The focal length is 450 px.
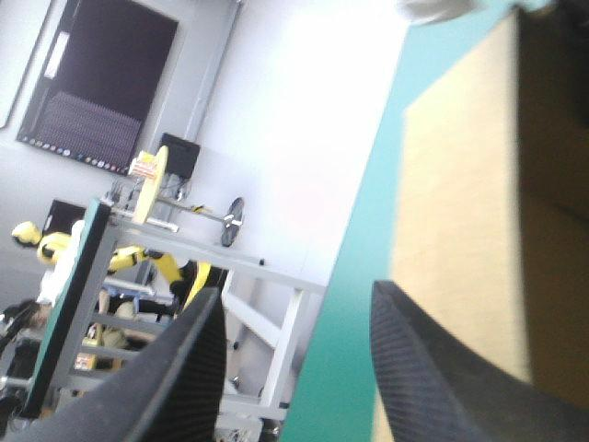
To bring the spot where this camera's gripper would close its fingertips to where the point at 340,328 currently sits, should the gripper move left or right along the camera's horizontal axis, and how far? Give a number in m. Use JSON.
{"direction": "right", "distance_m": 0.065}

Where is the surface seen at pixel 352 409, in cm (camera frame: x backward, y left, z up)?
(-53.3, -7.1, -24.6)

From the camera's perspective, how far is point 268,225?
2.982 metres

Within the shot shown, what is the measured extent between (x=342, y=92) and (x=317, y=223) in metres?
0.783

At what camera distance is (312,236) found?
7.842 feet

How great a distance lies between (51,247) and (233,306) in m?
1.331

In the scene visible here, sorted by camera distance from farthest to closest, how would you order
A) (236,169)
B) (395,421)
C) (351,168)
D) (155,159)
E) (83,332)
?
(236,169) → (155,159) → (351,168) → (83,332) → (395,421)

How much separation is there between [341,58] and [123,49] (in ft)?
11.548

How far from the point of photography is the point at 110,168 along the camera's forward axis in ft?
18.084

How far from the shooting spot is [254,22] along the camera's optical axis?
499.1 cm

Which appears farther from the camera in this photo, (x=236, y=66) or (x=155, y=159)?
(x=236, y=66)

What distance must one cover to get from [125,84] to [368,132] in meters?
4.059

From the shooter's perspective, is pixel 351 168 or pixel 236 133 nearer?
pixel 351 168

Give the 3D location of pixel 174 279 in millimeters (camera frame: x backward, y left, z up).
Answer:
(-3549, 905, -632)

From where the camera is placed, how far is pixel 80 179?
5430 mm

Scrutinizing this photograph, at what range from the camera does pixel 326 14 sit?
321.8 centimetres

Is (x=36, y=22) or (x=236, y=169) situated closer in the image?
(x=236, y=169)

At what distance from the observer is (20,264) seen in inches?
204.97

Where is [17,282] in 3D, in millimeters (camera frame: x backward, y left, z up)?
(-5207, 3097, -951)

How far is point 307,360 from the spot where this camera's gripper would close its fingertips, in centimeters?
57.1

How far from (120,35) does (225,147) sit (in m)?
2.020

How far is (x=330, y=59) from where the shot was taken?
2.907 metres

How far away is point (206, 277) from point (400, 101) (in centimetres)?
295.3

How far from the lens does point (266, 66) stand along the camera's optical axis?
421.2 centimetres

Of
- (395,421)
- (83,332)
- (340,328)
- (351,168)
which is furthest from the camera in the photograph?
(351,168)

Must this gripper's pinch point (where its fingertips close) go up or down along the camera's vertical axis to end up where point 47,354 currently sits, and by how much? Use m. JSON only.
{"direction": "down", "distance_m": 0.509}

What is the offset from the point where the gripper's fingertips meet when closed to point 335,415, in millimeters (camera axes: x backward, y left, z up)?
(-436, -52, -232)
